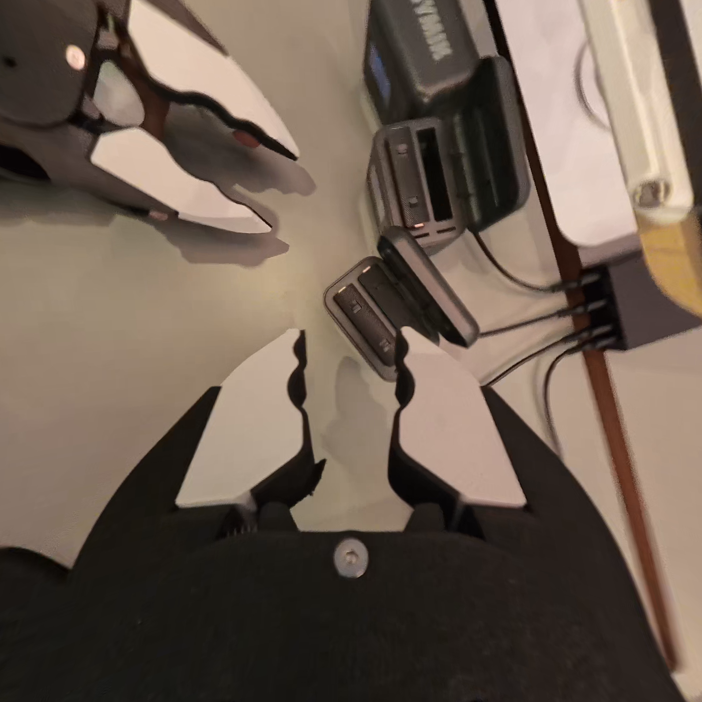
Say the depth of pixel (617, 60). Round it. Answer: 12 cm
Estimate how far pixel (37, 205) lies from pixel (685, 363) in the physical scene. Round it. Answer: 54 cm
Is the camera closer to pixel (37, 205) than to pixel (687, 391)? Write 1 for yes and 0 for no. Answer: 1
